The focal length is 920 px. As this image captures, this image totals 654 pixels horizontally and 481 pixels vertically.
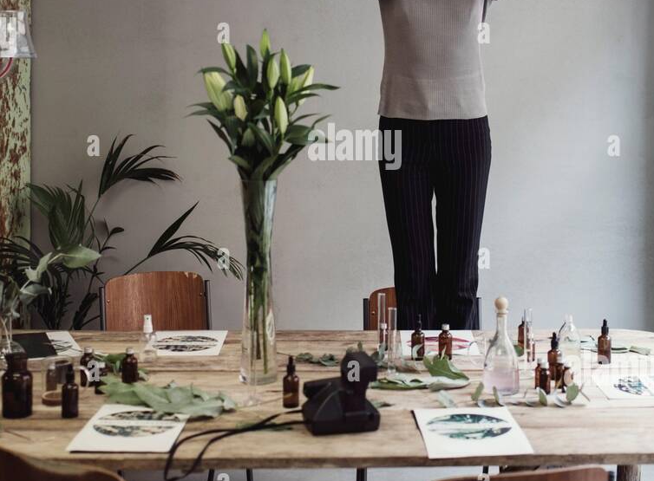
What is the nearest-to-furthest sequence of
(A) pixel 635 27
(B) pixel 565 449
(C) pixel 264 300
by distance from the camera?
(B) pixel 565 449
(C) pixel 264 300
(A) pixel 635 27

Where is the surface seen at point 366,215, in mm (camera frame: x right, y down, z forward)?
(196, -125, 4540)

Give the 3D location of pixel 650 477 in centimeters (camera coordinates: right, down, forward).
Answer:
(130, 95, 369)

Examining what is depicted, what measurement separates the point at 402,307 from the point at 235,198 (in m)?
1.75

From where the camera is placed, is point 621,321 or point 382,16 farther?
point 621,321

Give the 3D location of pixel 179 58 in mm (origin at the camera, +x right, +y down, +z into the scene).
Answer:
(-722, -896, 4491)

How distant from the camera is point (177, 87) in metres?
4.51

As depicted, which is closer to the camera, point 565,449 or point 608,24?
point 565,449

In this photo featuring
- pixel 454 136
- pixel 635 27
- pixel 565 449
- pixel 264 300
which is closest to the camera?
pixel 565 449

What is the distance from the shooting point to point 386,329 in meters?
2.43

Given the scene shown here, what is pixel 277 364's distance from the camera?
7.91 feet

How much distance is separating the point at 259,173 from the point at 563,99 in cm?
273

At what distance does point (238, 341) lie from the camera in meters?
2.77

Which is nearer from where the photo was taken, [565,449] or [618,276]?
[565,449]

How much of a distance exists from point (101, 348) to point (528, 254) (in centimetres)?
250

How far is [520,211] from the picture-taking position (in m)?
4.49

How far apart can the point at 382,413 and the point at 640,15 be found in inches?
121

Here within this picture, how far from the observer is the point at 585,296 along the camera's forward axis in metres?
4.54

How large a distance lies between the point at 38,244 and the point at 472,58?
105 inches

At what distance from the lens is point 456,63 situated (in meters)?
2.83

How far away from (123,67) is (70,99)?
31 cm

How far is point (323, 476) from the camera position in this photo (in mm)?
3718

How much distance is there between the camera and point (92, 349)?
2.56 meters
